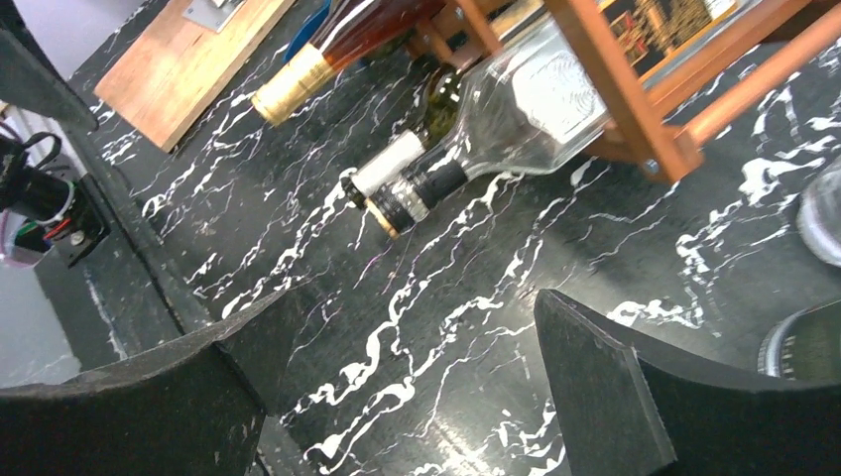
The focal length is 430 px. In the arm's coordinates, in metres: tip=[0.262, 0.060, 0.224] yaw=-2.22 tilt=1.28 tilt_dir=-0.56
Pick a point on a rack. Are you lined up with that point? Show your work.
Rack: at (641, 141)
Spot straight below the gripper: (498, 365)
Offset right in the picture ≈ 0.094 m
Offset up in the picture ≈ 0.075 m
Picture right, in the arm's axes = (cos(yaw), sin(yaw)) = (cos(-2.22), sin(-2.22)) = (-0.605, -0.797)
Picture up, in the arm's axes = (-sin(yaw), cos(yaw)) = (0.797, -0.605)
Move = offset right * picture right + offset up * picture up = 0.094 * (-0.605, -0.797) + 0.075 * (0.797, -0.605) = (0.003, -0.120) m
New position = tip + move = (0.262, 0.060) + (0.003, -0.120) = (0.265, -0.060) m
Length of the move = sqrt(0.003^2 + (-0.120)^2) = 0.120 m
Lined up (within 0.02 m)? 0.120 >= 0.02, so no
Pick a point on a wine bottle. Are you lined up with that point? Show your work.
Wine bottle: at (421, 136)
Spot straight below the gripper: (498, 365)
Offset right in the picture ≈ -0.031 m
Offset up in the picture ≈ 0.158 m
Picture right, in the arm's axes = (cos(yaw), sin(yaw)) = (cos(-2.22), sin(-2.22)) = (-0.605, -0.797)
Picture up, in the arm's axes = (-sin(yaw), cos(yaw)) = (0.797, -0.605)
Move = offset right * picture right + offset up * picture up = -0.031 * (-0.605, -0.797) + 0.158 * (0.797, -0.605) = (0.145, -0.071) m
New position = tip + move = (0.262, 0.060) + (0.145, -0.071) = (0.407, -0.011) m
Length of the move = sqrt(0.145^2 + (-0.071)^2) = 0.161 m
Lined up (within 0.02 m)? 0.161 >= 0.02, so no
